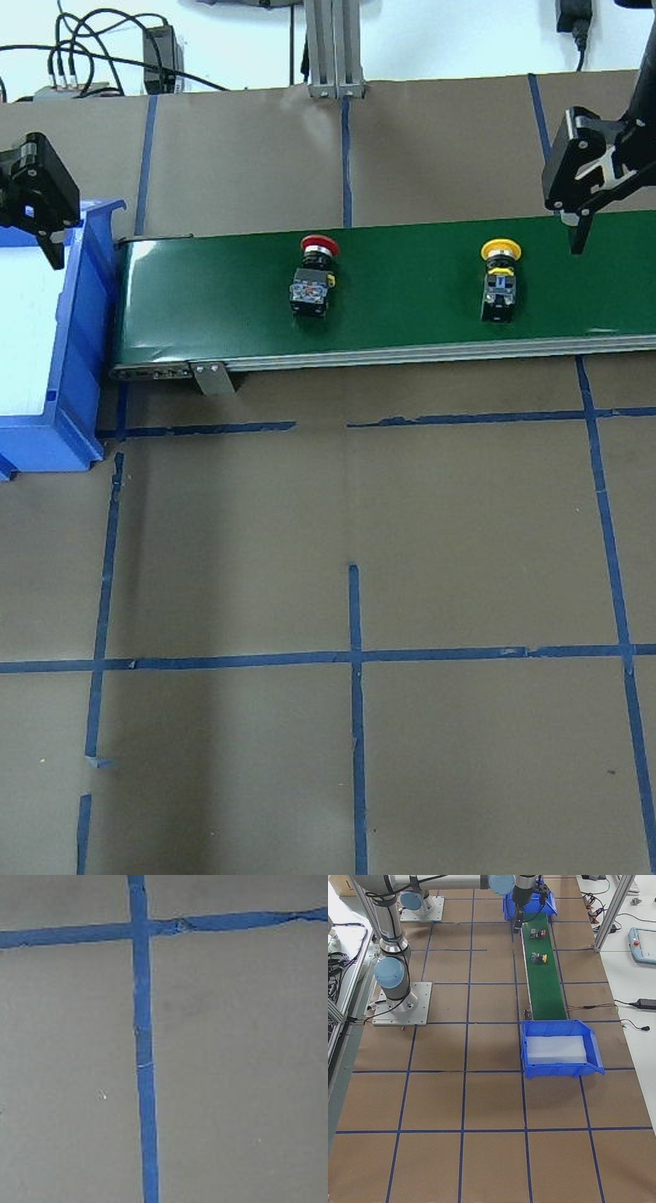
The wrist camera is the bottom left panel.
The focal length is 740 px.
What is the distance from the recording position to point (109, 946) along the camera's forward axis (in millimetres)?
439

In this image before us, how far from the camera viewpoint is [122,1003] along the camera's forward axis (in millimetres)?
450

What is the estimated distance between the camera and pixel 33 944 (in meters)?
0.432

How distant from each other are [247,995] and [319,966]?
1.80 inches

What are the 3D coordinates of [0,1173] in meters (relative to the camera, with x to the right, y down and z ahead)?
(-0.104, 0.086, 0.471)

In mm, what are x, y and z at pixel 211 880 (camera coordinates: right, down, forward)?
(28, -92, 437)

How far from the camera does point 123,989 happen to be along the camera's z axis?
0.448 metres

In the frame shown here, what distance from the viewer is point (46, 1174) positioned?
1.560 ft

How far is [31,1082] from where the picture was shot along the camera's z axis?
1.497 feet

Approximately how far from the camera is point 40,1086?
1.503 ft

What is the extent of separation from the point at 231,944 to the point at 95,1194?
181 mm

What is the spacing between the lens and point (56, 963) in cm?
43.8

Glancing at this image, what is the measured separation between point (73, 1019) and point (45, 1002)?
0.020 meters

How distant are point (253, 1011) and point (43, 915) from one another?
140 millimetres

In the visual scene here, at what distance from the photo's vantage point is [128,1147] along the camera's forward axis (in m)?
0.477

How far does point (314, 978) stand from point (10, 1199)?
0.770ft

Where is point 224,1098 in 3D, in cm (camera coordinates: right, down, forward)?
(3.7, 3.7, 47.7)
